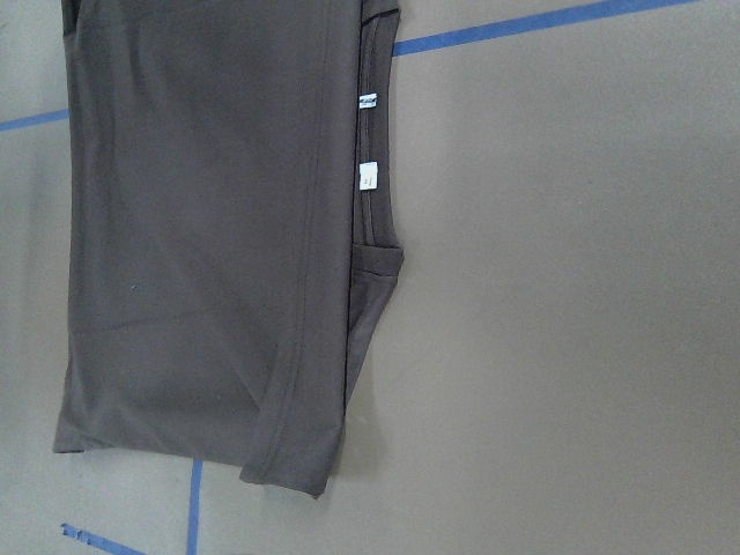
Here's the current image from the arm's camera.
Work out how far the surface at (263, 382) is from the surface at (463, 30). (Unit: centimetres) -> Approx. 28.0 centimeters.
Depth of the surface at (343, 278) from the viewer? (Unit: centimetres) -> Approx. 36.9 centimeters.
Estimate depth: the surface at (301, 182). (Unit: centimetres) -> Approx. 39.4 centimeters.
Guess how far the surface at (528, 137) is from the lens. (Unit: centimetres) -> Approx. 32.2 centimeters.
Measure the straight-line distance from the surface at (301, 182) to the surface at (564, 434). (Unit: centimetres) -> Approx. 24.4 centimeters.
